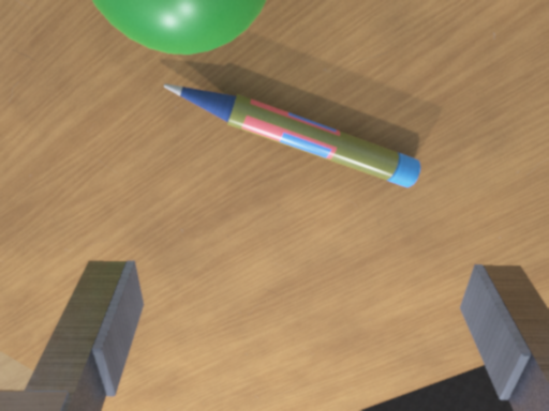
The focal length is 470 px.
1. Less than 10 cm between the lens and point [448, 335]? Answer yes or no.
no
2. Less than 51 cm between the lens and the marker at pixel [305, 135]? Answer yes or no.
yes
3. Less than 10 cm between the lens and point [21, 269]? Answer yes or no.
no
